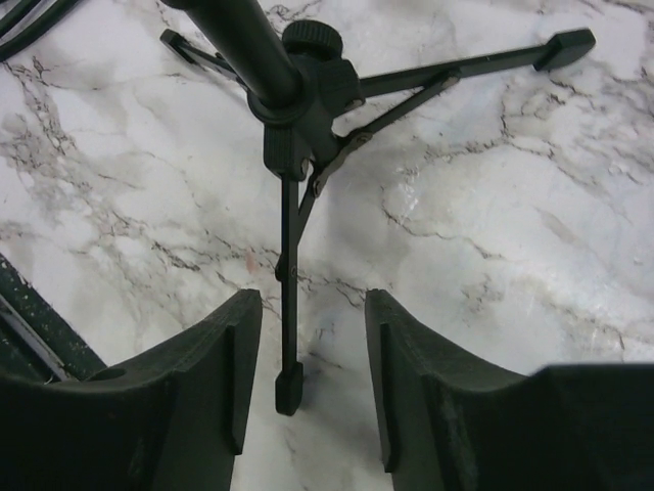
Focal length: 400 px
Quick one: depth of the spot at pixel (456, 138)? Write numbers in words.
Eighteen centimetres
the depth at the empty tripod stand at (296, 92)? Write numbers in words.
Twelve centimetres
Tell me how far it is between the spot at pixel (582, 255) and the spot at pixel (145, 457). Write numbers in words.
Seventeen centimetres
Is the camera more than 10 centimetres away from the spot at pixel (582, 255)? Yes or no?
Yes
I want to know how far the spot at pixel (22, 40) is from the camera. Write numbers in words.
Twenty-five centimetres
